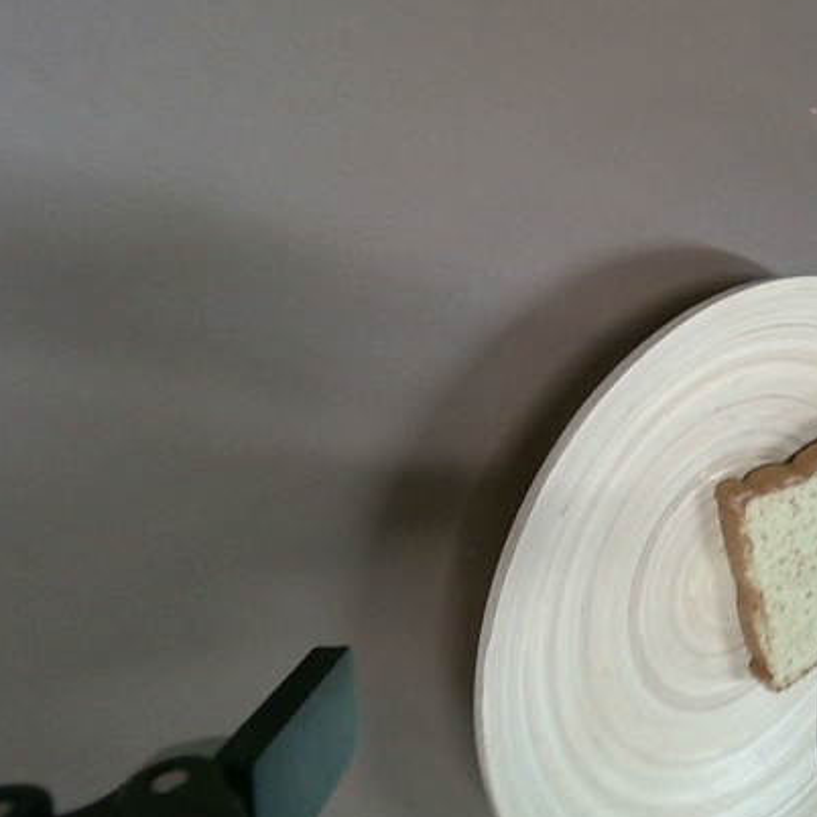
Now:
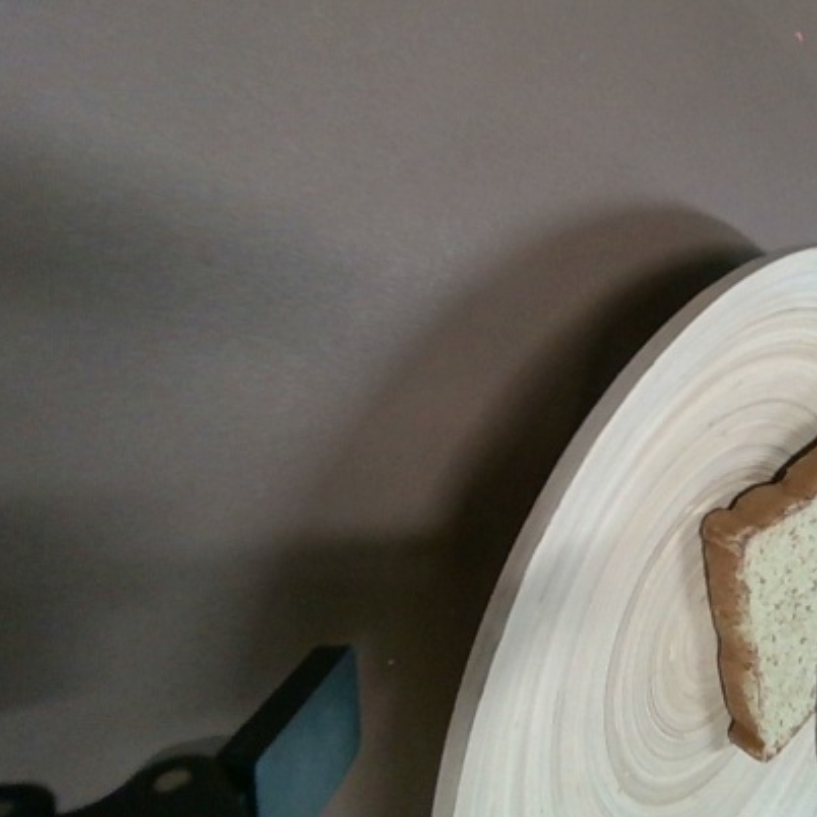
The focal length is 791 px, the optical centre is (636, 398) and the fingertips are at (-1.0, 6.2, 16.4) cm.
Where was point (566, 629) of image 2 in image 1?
[588, 549]
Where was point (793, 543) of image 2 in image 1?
[794, 510]
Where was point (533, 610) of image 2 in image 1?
[553, 524]
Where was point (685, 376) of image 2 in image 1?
[683, 369]
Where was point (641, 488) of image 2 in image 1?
[651, 452]
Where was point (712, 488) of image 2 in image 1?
[725, 461]
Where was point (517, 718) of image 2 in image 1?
[547, 601]
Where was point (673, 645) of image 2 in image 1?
[693, 582]
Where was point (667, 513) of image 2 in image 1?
[681, 475]
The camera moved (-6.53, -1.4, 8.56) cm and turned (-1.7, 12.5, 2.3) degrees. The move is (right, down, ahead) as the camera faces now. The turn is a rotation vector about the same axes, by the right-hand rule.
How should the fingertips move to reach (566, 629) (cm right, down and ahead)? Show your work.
In image 1: (588, 549)
Lens distortion: small
Without the rotation = (588, 549) rotated by (1.7, -12.5, -2.3) degrees = (416, 535)
Shift in x = 416 − 566 = -150 px
Pixels from centre = 416 − 636 = -220 px
Depth = (focal length × move right − pixels from centre × move ahead) ÷ shift = (791 × (-6.53) − (-220) × 8.56) ÷ (-150) = (-5165.23 − (-1883.2)) ÷ (-150) = -3282.03 ÷ (-150) = 21.9 cm
Right of the camera = (x − centre x) × depth ÷ focal length = (566 − 636) × 21.9 ÷ 791 = -1.9 cm
Down from the camera = (y − centre y) × depth ÷ focal length = (629 − 398) × 21.9 ÷ 791 = 6.4 cm
Offset = (right, down, depth) − fingertips = (-1.9, 6.4, 21.9) − (-1.0, 6.2, 16.4) = (-0.9, 0.2, 5.5) cm
Between the fingers? no
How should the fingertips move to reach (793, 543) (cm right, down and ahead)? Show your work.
In image 1: (794, 510)
Lens distortion: small
Without the rotation = (794, 510) rotated by (1.7, -12.5, -2.3) degrees = (623, 481)
Shift in x = 623 − 793 = -170 px
Pixels from centre = 623 − 636 = -13 px
Depth = (focal length × move right − pixels from centre × move ahead) ÷ shift = (791 × (-6.53) − (-13) × 8.56) ÷ (-170) = (-5165.23 − (-111.28)) ÷ (-170) = -5053.95 ÷ (-170) = 29.7 cm
Right of the camera = (x − centre x) × depth ÷ focal length = (793 − 636) × 29.7 ÷ 791 = 5.9 cm
Down from the camera = (y − centre y) × depth ÷ focal length = (543 − 398) × 29.7 ÷ 791 = 5.4 cm
Offset = (right, down, depth) − fingertips = (5.9, 5.4, 29.7) − (-1.0, 6.2, 16.4) = (6.9, -0.8, 13.3) cm
Between the fingers? no
